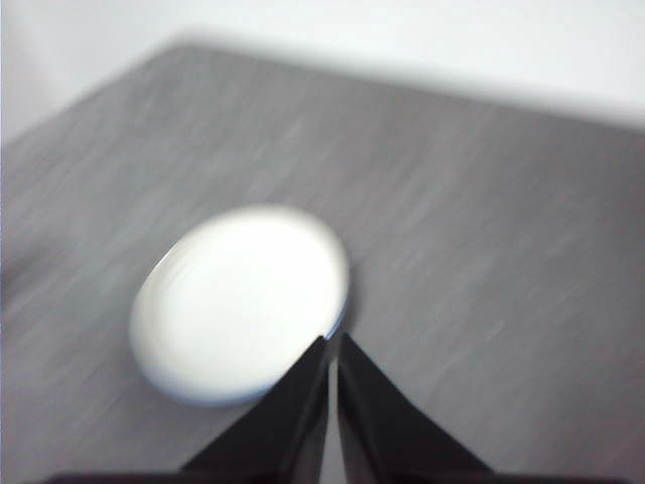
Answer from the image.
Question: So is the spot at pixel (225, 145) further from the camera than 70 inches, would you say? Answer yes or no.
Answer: No.

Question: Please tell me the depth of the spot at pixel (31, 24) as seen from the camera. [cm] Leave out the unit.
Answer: 96.3

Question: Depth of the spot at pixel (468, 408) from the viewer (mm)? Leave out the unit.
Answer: 380

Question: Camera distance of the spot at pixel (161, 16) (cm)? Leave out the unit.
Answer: 91.6

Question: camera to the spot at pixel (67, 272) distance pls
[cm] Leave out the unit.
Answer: 53.3

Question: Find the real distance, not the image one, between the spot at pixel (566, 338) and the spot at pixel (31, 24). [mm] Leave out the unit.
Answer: 1151

